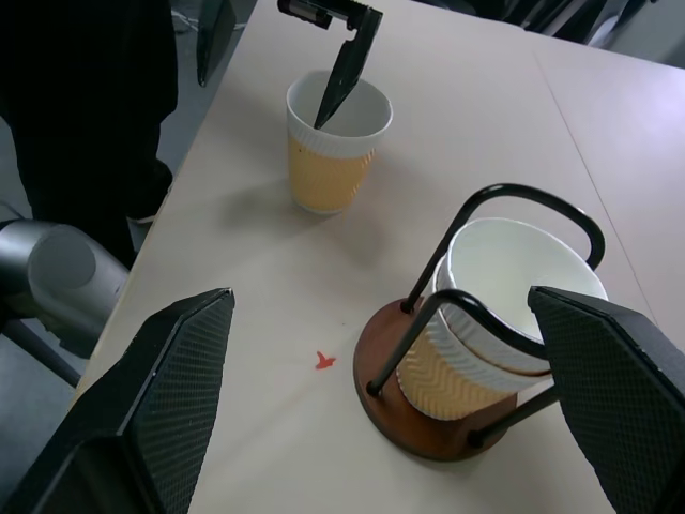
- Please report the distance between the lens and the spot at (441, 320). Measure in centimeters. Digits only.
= 18.0
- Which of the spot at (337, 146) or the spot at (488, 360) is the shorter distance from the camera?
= spot at (488, 360)
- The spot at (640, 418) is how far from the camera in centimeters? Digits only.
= 6.5
